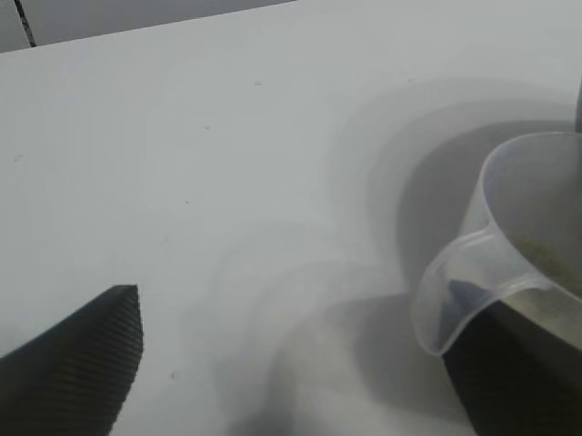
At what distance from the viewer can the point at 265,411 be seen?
0.178 metres

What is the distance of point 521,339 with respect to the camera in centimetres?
8.9

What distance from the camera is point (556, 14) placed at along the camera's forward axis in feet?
1.301

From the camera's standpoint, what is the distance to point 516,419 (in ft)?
0.287

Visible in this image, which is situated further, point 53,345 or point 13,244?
point 13,244

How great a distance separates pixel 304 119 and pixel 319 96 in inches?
1.05

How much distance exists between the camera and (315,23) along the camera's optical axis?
0.370m

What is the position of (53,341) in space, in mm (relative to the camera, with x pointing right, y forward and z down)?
(-46, 88, 26)

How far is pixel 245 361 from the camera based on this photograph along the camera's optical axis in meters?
0.190

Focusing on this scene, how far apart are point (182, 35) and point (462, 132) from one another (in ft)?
0.698

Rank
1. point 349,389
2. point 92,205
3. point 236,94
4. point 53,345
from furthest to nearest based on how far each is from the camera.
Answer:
point 236,94 → point 92,205 → point 349,389 → point 53,345

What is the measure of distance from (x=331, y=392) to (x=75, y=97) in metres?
0.233

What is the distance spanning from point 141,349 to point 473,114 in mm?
257

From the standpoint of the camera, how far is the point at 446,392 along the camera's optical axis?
188 millimetres

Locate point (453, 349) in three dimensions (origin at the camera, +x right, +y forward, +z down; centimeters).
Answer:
(3.9, 11.6, 3.5)

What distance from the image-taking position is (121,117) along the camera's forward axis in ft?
0.922

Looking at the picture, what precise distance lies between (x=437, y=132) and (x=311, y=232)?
0.376ft

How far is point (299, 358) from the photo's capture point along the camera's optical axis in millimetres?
192

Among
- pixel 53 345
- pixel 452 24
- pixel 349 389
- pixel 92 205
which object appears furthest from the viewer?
pixel 452 24

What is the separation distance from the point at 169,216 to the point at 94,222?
3.6cm

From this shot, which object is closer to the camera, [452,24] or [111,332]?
[111,332]

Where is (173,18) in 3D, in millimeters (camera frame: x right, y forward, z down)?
(-109, 414, -167)

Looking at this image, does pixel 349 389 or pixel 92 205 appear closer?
pixel 349 389
